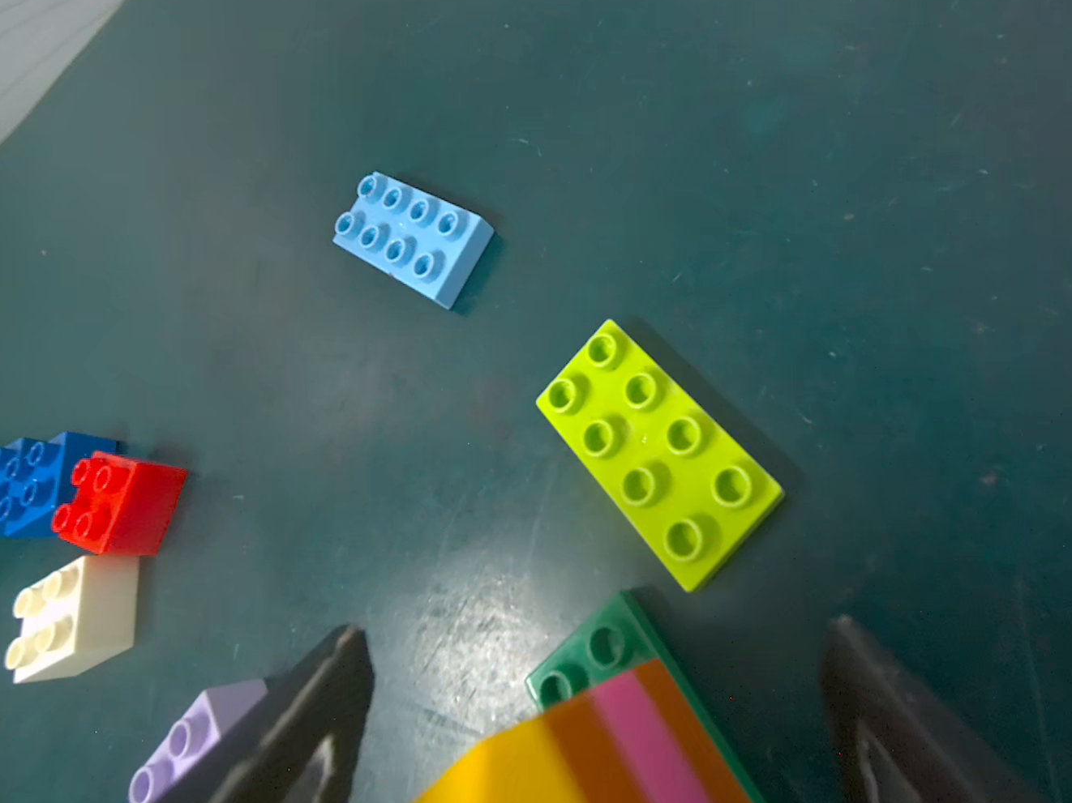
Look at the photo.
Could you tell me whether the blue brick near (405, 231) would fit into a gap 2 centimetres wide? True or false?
false
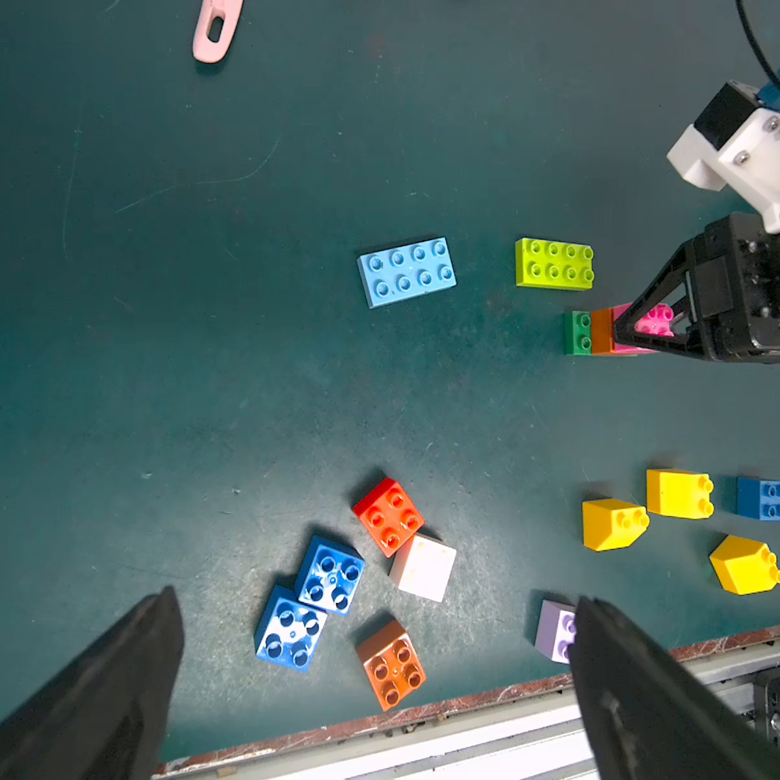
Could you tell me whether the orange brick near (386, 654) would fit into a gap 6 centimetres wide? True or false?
true
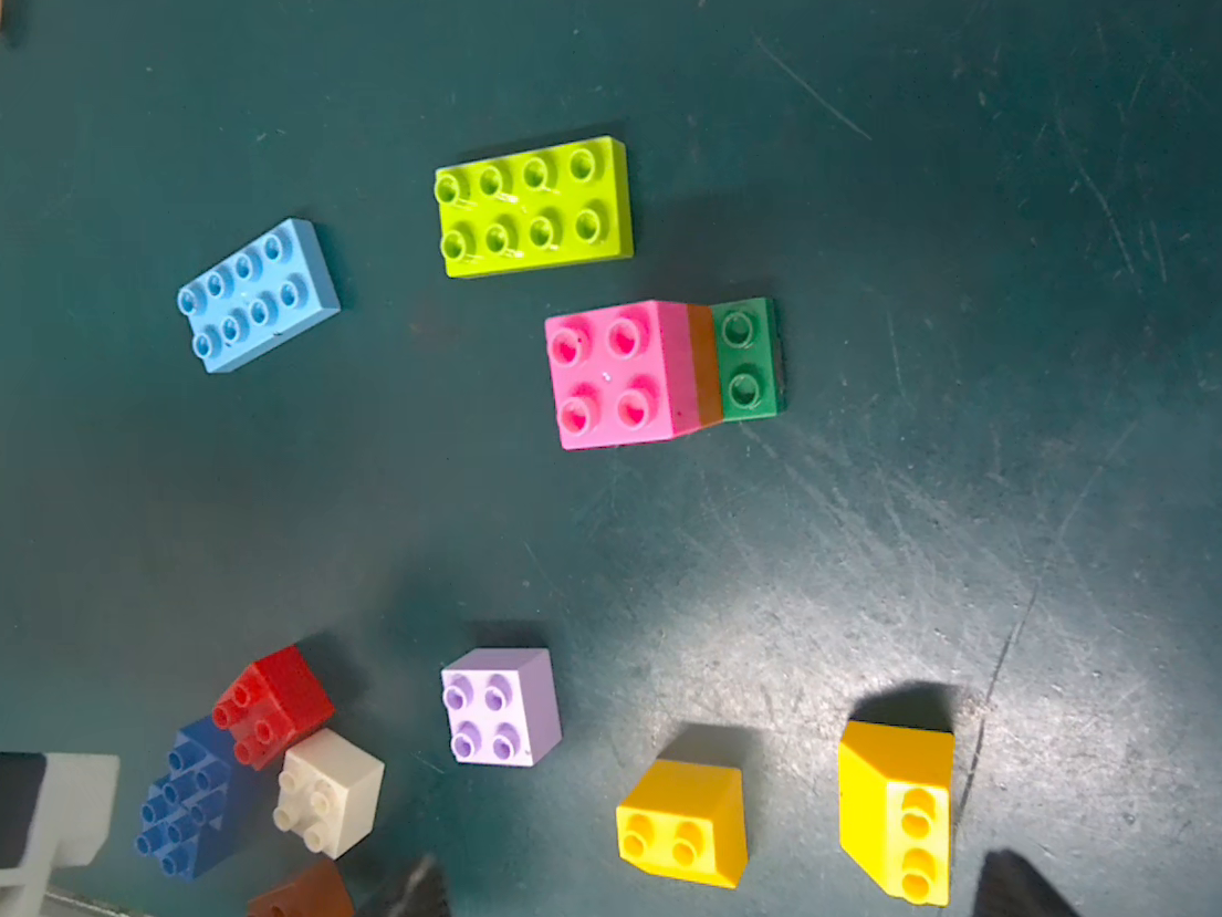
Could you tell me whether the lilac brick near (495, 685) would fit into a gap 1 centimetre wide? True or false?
false
